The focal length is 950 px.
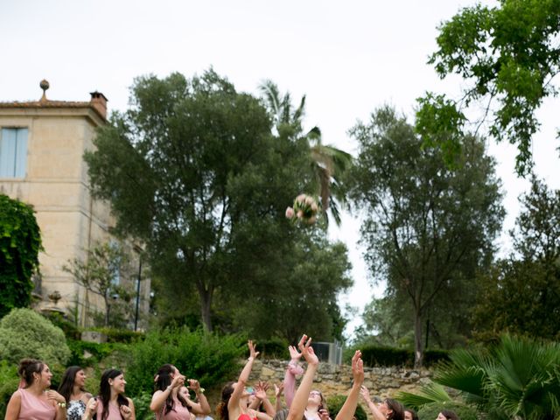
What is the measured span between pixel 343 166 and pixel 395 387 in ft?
63.9

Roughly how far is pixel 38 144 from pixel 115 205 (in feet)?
26.2

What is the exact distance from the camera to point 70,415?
31.0 ft

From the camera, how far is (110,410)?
359 inches

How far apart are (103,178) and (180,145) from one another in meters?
2.96

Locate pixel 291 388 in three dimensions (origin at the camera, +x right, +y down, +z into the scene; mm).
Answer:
(106, 1601, 8555)

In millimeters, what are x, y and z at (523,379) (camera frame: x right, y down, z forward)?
(3091, 2148, 12070)

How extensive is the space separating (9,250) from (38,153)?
11631 millimetres

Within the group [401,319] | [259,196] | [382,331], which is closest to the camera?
[259,196]

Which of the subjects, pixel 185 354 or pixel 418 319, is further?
pixel 418 319

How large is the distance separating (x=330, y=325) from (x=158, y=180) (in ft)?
36.5

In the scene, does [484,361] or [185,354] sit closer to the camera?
[484,361]

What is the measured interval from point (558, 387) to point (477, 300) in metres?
17.7

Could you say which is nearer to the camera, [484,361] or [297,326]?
[484,361]

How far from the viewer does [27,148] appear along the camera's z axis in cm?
3731

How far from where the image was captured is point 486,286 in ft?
89.1

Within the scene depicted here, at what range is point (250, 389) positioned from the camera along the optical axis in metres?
9.58

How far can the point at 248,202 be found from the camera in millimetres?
29859

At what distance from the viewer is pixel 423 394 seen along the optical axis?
14.2 meters

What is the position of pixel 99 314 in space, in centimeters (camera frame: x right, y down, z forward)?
(-706, 409, 3719)

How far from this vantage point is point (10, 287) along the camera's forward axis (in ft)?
85.7

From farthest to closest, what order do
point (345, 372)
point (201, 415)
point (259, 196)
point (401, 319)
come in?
point (401, 319) > point (259, 196) > point (345, 372) > point (201, 415)

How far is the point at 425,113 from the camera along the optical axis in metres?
21.0
